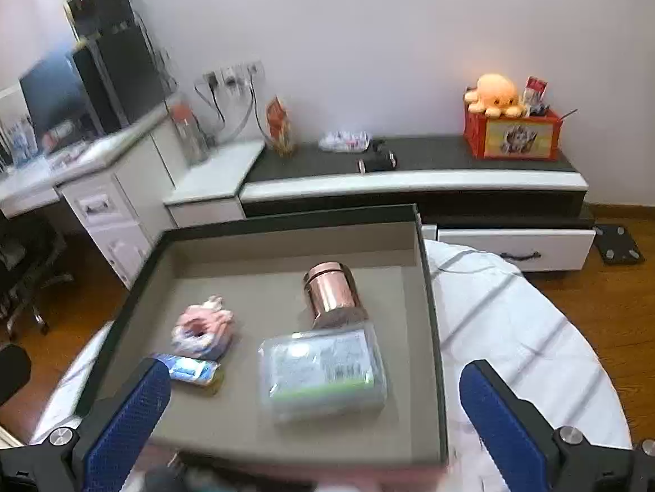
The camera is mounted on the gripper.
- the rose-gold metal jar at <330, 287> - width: 4 centimetres.
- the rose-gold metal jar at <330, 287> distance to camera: 28 centimetres.
